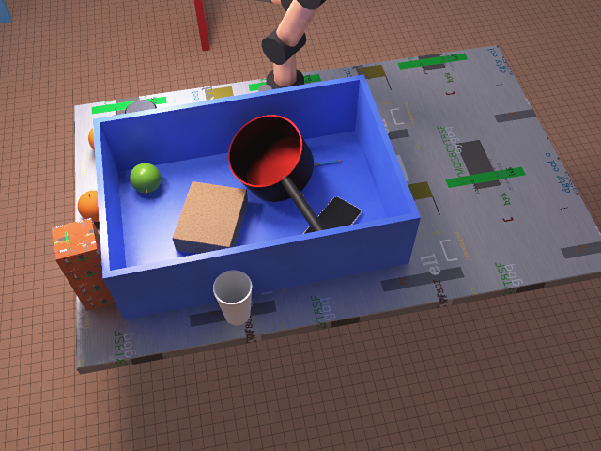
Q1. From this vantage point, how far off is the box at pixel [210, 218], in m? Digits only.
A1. 1.40

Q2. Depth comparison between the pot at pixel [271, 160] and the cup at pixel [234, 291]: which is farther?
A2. pot

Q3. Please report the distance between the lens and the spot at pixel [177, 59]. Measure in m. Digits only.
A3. 2.65

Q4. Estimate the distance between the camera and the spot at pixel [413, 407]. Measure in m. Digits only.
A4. 1.85

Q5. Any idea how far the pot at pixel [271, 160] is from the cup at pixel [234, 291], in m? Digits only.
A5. 0.35

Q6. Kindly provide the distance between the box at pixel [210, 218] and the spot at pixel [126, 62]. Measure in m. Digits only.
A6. 1.49

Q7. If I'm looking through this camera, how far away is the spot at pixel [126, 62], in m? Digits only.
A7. 2.64

